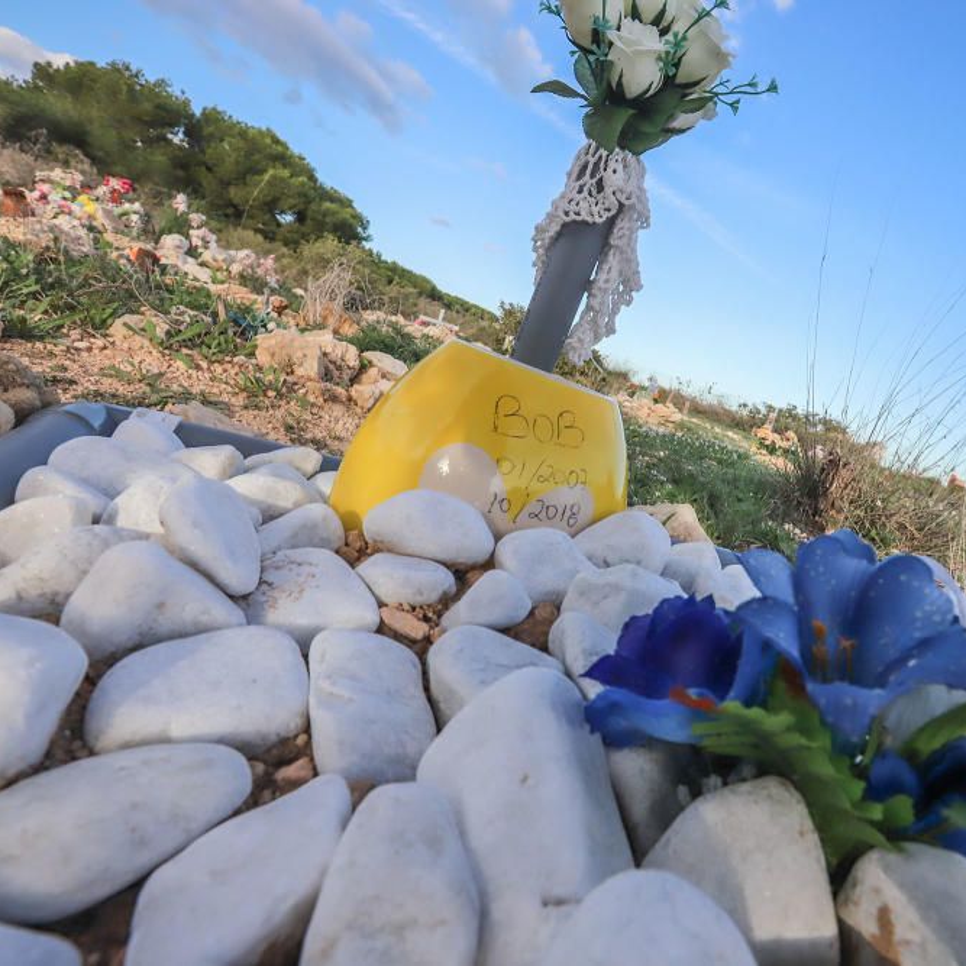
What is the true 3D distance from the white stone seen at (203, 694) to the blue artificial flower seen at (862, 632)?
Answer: 19.2 cm
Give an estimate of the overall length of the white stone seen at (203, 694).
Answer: 6.8 cm
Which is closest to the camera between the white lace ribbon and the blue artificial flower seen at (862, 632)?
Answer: the blue artificial flower
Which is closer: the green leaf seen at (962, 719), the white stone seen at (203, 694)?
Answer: the green leaf
